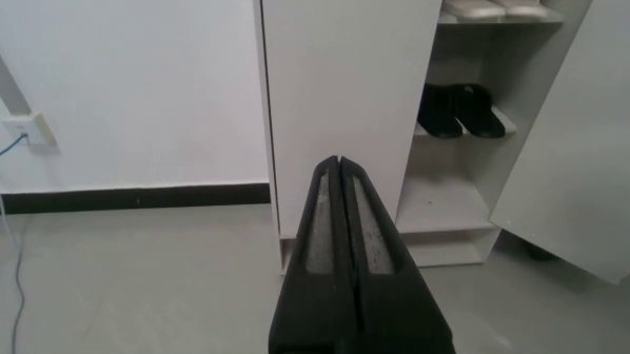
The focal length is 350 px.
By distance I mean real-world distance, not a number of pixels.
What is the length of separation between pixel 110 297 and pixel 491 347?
2.556 ft

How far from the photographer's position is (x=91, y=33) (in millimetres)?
651

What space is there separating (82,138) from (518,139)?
90.7cm

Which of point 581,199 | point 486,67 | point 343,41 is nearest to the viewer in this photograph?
point 343,41

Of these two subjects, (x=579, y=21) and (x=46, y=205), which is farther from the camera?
(x=46, y=205)

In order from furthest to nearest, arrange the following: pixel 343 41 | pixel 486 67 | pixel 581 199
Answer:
pixel 486 67
pixel 581 199
pixel 343 41

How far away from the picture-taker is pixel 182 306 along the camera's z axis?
0.707 m

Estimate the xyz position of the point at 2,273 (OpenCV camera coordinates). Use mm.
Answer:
(-709, 219, 768)

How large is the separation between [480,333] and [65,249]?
94.5 centimetres

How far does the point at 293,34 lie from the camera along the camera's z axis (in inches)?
17.13

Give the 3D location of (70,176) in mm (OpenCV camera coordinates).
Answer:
(-600, -1, 835)

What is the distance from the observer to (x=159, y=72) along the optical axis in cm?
70.5

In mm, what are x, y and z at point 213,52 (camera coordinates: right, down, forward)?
(-203, -249, 691)

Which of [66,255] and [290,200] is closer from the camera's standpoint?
[290,200]

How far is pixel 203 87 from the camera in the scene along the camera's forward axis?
28.83 inches

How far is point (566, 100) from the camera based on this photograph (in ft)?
1.723

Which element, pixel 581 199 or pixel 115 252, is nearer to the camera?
pixel 581 199

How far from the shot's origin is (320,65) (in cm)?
46.5

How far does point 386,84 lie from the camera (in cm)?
49.5

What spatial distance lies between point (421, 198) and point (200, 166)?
0.530 meters

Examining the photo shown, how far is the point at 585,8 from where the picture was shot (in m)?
0.470

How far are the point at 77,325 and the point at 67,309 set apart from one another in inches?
2.08

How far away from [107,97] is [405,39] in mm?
618
